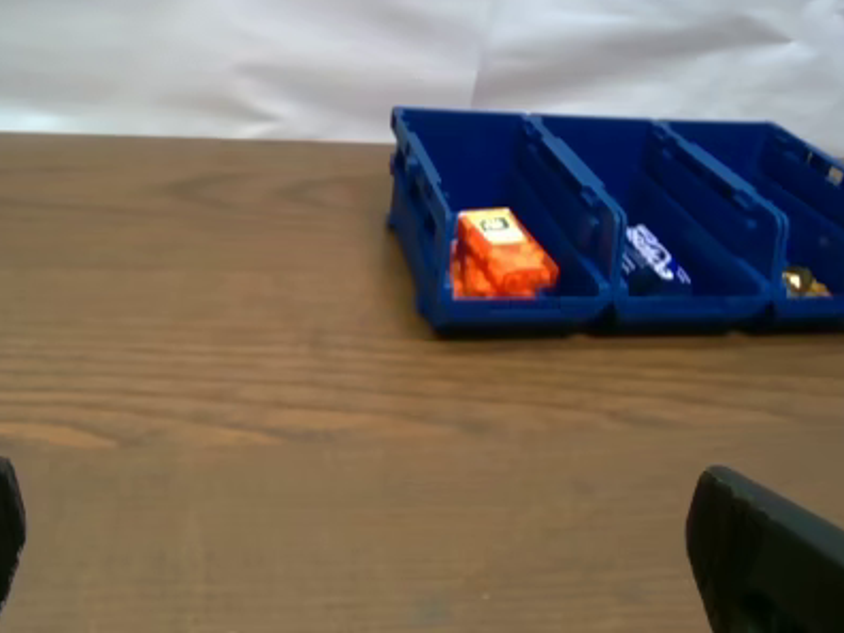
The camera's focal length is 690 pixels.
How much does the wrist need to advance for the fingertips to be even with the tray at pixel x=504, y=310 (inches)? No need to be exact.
Only counting the approach direction, the tray at pixel x=504, y=310 is forward of the fingertip plane by 10 inches.
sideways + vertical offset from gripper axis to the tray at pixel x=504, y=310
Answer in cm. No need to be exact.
To center the tray at pixel x=504, y=310 on the tool axis, the gripper moves 7 centimeters to the right and 13 centimeters down.
